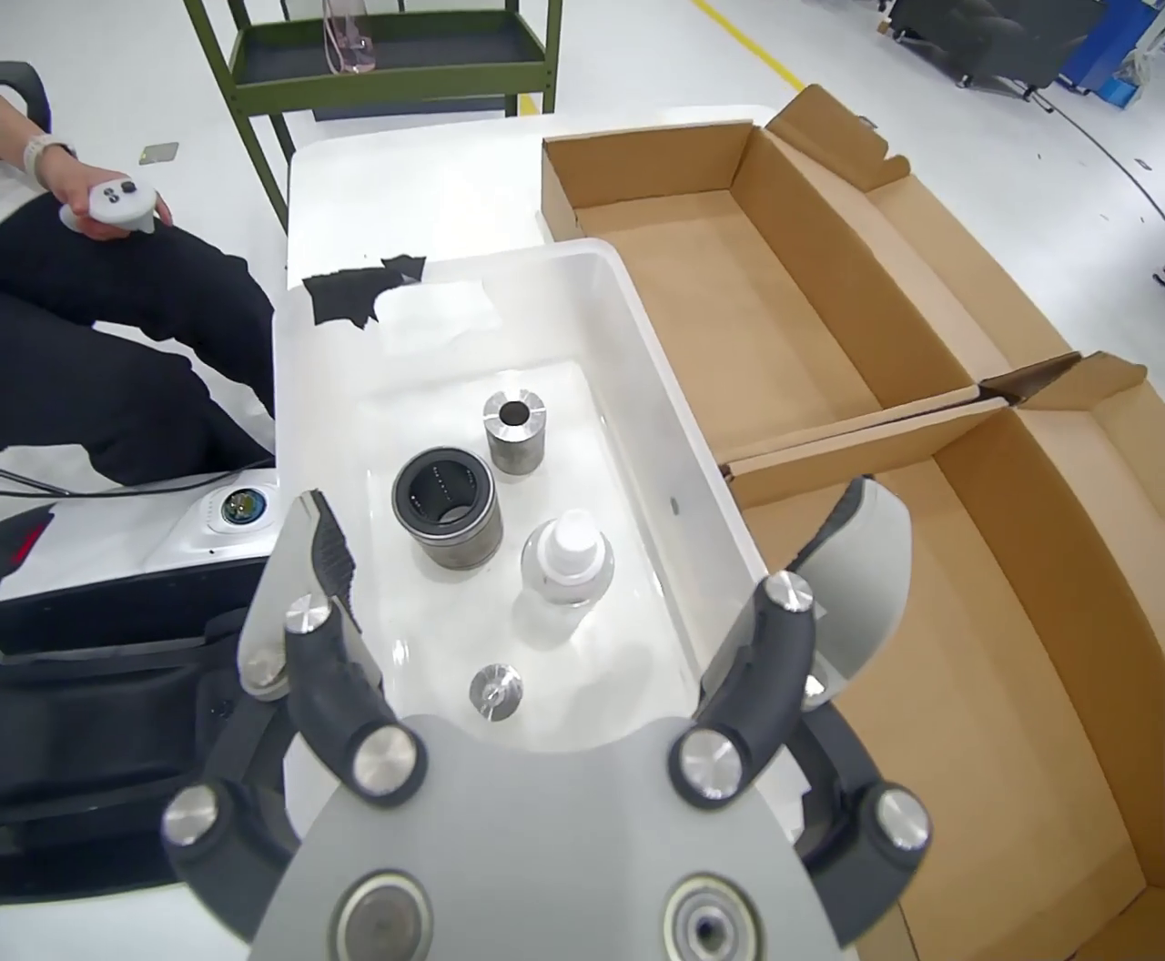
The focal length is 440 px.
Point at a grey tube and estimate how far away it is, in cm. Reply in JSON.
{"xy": [516, 434], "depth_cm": 25.4}
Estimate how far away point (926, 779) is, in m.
0.22
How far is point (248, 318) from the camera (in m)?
0.60
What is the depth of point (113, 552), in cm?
47.0
